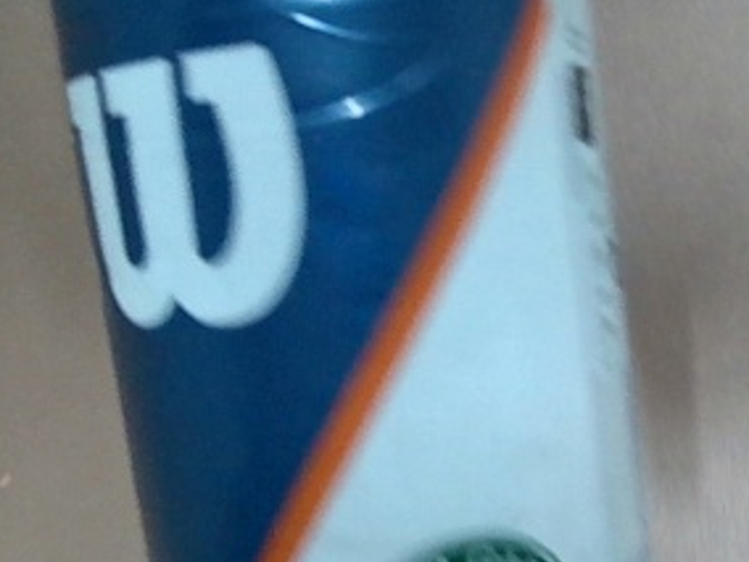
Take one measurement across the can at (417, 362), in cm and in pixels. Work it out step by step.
Actual size ≈ 6.1 cm
Edge pixels: (123, 394), (624, 341)
Size in pixels = √((624 - 123)² + (394 - 341)²) = 504 px
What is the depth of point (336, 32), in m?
0.109
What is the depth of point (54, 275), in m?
0.193
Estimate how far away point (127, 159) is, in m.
0.116
